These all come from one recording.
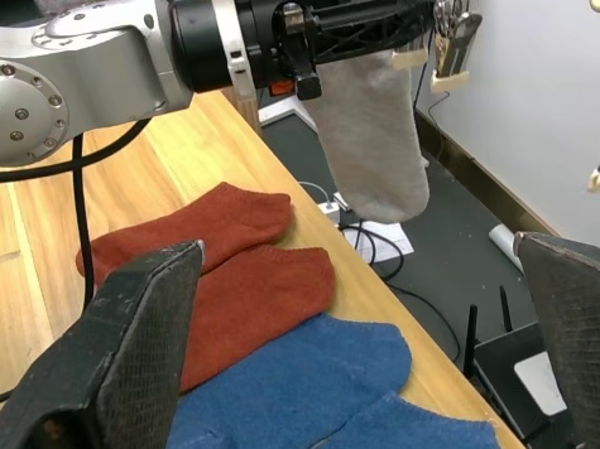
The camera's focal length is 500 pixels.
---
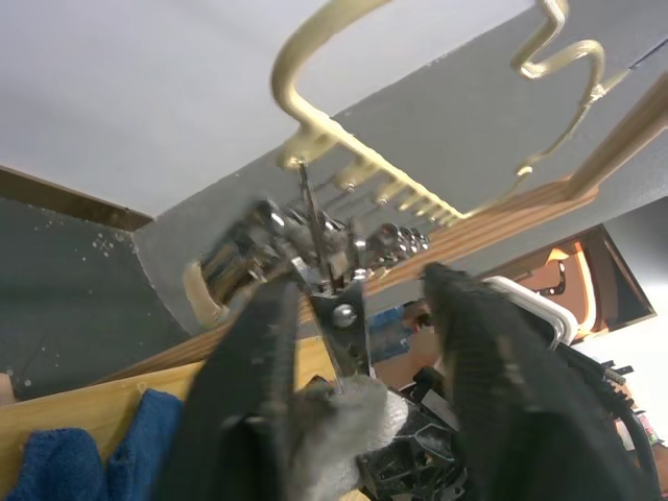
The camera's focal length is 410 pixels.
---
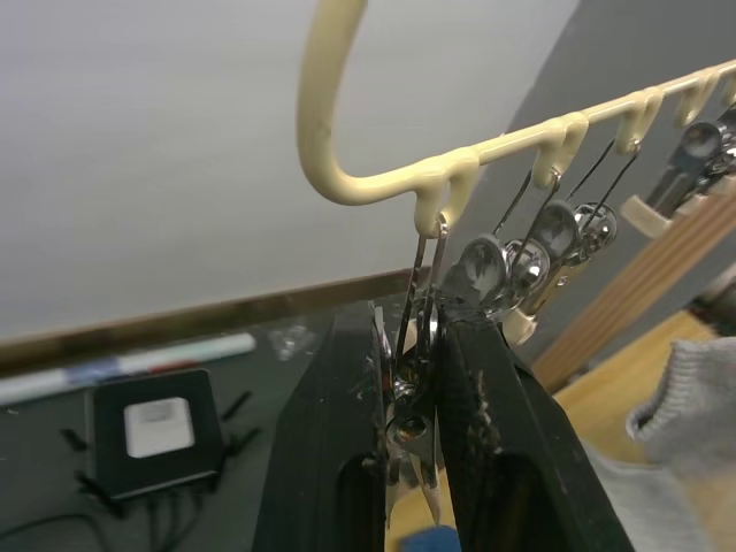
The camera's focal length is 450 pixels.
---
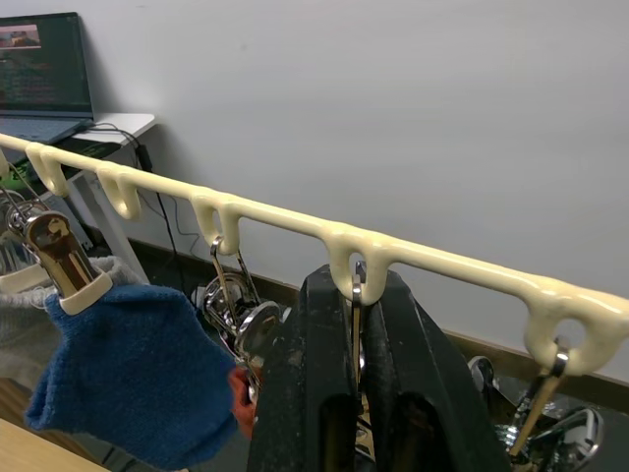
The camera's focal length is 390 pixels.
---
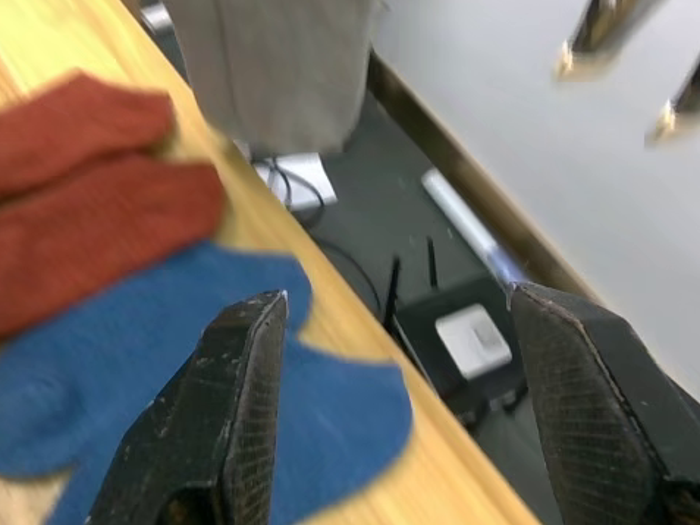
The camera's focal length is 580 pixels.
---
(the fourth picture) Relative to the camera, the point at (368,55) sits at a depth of 26.9 inches.
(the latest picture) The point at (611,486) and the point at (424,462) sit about 10.3 inches from each other.
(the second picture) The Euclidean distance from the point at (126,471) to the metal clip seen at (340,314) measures 7.9 inches.
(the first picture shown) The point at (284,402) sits 13.9 inches from the camera.
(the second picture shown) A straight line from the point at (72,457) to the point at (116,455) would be 1.4 inches long.
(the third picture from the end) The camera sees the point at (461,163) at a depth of 3.4 inches.
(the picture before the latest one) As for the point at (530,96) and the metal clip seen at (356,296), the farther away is the point at (530,96).
